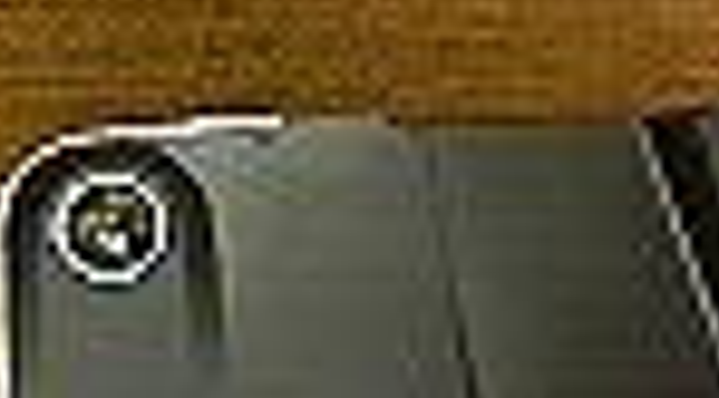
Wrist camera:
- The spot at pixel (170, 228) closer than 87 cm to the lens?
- Yes
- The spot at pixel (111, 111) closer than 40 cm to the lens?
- No
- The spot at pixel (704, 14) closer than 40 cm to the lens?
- No
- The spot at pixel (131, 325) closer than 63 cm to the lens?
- Yes
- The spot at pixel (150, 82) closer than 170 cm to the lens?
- Yes
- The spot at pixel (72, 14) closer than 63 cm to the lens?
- No
